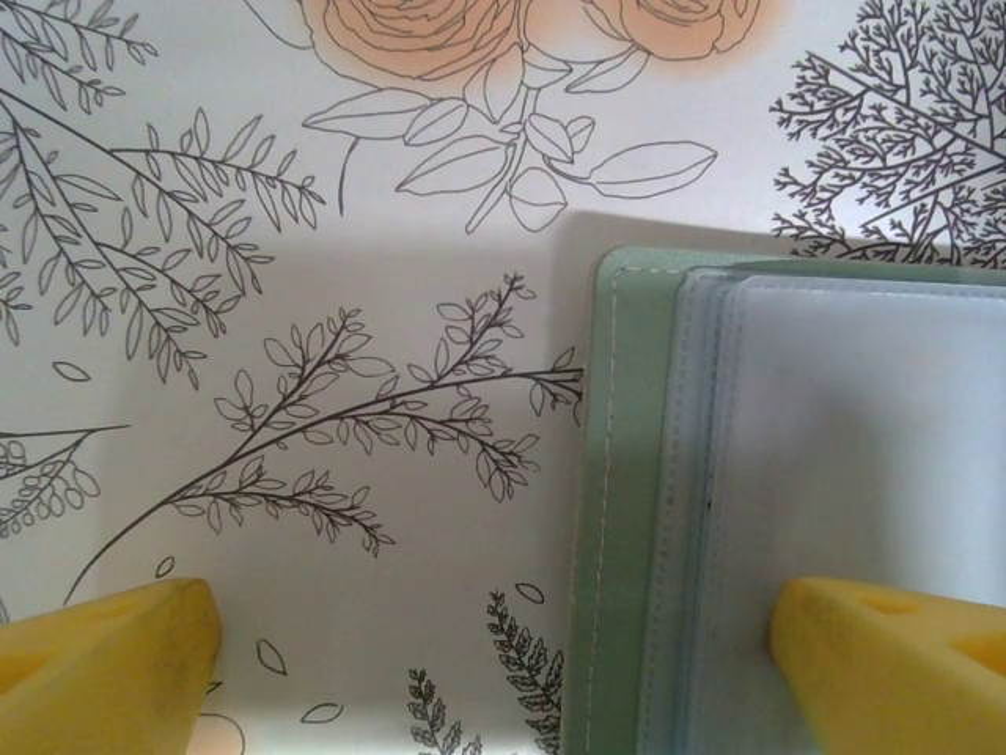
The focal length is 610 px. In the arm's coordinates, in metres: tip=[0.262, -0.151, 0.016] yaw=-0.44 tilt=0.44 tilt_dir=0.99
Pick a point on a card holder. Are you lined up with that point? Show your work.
Card holder: at (623, 519)
Where the gripper would land: (517, 591)
Offset right in the image ≈ 0.016 m
Offset up in the image ≈ 0.013 m
Image right, in the arm's axes = (cos(yaw), sin(yaw)) = (cos(-0.44), sin(-0.44)) = (0.905, -0.426)
Image up, in the arm's axes = (-sin(yaw), cos(yaw)) = (0.426, 0.905)
Move = offset right * image right + offset up * image up = 0.016 * (0.905, -0.426) + 0.013 * (0.426, 0.905) = (0.020, 0.005) m
Goal = tip + move = (0.262, -0.151) + (0.020, 0.005) = (0.282, -0.146) m
Length of the move = sqrt(0.020^2 + 0.005^2) = 0.021 m
Lined up (within 0.02 m)? 0.021 >= 0.02, so no
